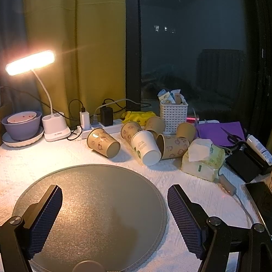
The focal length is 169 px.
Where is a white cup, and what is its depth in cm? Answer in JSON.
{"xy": [146, 147], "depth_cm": 42.6}
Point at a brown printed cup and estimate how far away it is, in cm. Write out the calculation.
Location: (103, 143)
Endpoints: (89, 132), (116, 155)
Size in pixels = sqrt((116 - 89)^2 + (155 - 132)^2) = 35 px
True size: about 10.2 cm
Depth = focal length * true size / size in pixels = 169 * 10.2 / 35 = 49.3 cm
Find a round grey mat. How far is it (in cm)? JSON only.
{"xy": [90, 208], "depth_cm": 30.9}
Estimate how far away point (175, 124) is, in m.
0.59
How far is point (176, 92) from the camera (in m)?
0.60
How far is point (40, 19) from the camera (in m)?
0.42
